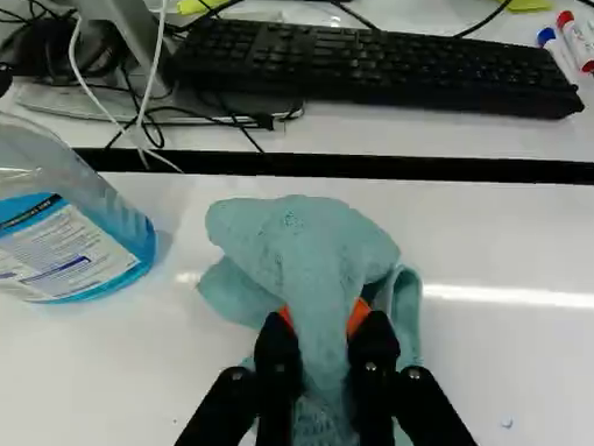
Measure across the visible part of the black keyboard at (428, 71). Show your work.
Actual size ≈ 43.4 cm
Opposite edges: (178, 50), (570, 84)
Apparent size = √((570 - 178)² + (84 - 50)²) = 393 px
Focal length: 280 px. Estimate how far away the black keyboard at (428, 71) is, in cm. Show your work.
Depth = focal length × actual size / apparent size = 280 × 43.4 / 393 = 30.9 cm
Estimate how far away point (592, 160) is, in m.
0.287
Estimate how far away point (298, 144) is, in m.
0.297
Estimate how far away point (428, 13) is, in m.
0.399
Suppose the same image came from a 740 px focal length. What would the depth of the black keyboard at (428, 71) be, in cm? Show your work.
Depth = focal length × actual size / apparent size = 740 × 43.4 / 393 = 81.7 cm
